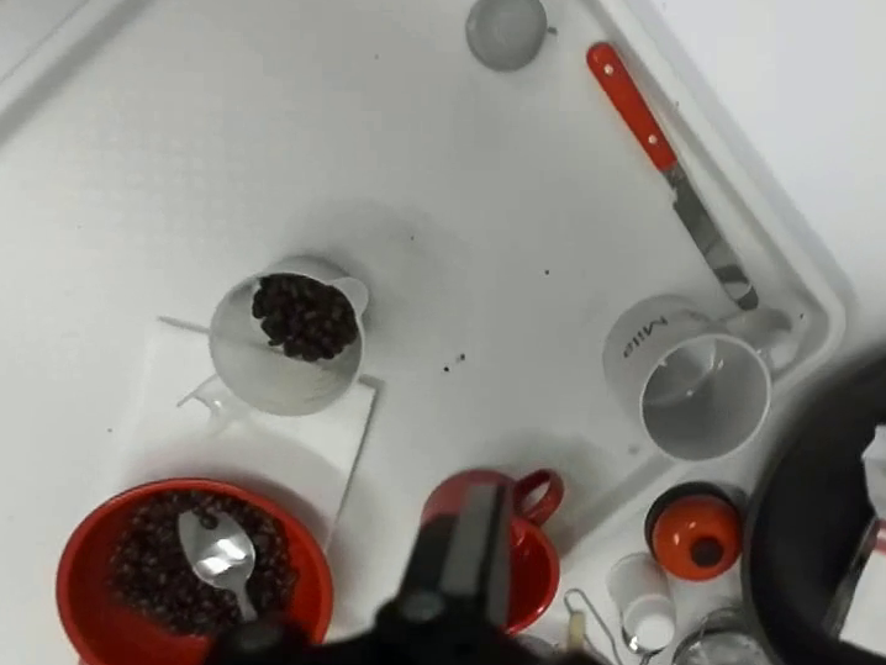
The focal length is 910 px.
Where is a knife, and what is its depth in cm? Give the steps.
Position in the image: (604, 57)
Endpoints: (594, 44), (749, 308)
Size in the image = √((749 − 594)² + (308 − 44)²) = 306 px
Real size ≈ 19.6 cm
Distance from the camera = focal length × real size ÷ size in the image = 910 × 19.6 ÷ 306 = 58.3 cm
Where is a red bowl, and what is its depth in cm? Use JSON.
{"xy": [148, 659], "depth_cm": 60.4}
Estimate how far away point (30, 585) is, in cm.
61.1
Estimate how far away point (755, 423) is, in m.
0.548
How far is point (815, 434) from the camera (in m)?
0.620
